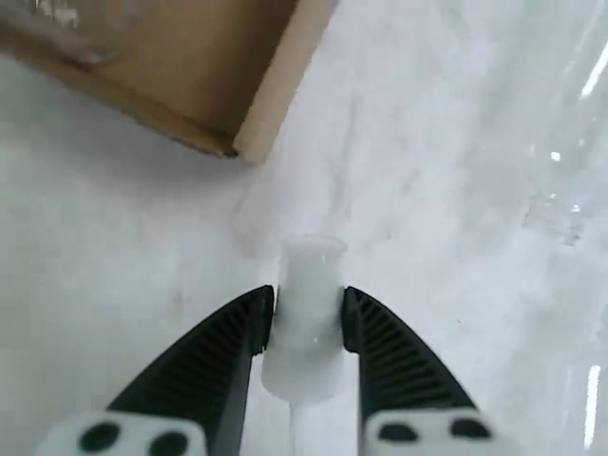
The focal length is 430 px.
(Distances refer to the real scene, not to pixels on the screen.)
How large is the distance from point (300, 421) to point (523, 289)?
0.112 meters

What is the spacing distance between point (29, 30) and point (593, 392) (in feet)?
0.888

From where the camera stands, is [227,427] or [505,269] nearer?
[227,427]

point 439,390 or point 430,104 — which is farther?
point 430,104

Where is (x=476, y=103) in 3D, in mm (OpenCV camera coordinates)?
(63, -48, 163)

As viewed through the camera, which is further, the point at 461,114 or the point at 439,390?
the point at 461,114

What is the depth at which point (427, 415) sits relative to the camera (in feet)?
0.256

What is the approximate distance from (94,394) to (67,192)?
0.090 meters

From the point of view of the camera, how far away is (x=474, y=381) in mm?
183

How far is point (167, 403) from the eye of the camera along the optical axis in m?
0.083

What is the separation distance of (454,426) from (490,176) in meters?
0.116

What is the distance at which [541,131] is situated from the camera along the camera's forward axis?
164 millimetres

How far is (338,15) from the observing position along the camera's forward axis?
0.159 m

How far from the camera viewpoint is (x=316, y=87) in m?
0.164

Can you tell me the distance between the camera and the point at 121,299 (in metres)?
0.182

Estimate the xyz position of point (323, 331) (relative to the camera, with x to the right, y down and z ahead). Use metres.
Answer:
(0.004, 0.032, 0.131)

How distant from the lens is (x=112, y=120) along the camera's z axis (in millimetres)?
169

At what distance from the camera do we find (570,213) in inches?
6.68

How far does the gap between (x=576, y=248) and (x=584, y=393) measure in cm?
6.4

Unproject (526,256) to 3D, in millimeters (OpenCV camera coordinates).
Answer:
(87, 11, 173)

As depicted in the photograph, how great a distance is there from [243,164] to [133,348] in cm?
9.3
